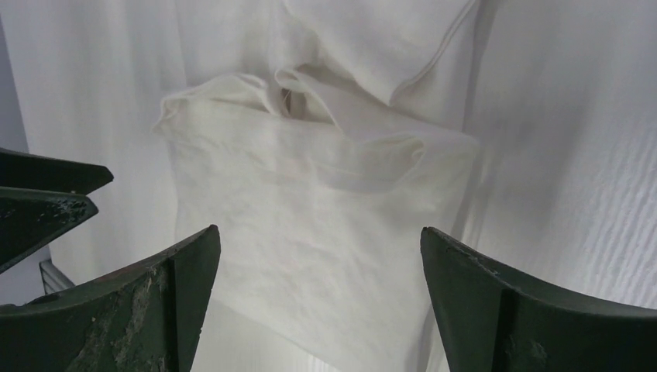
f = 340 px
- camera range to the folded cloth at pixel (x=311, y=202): 21.2cm
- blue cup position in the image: Not in the image
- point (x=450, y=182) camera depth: 16.9cm
